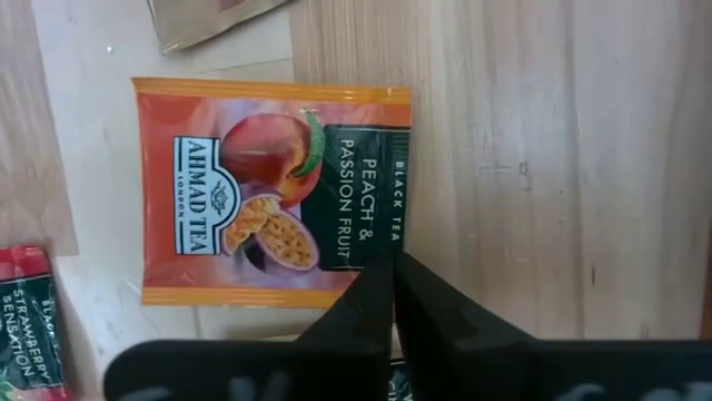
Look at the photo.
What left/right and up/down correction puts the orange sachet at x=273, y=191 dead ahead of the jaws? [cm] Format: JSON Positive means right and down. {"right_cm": -3.4, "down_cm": -2.4}
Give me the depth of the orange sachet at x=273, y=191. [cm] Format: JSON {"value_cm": 10.0}
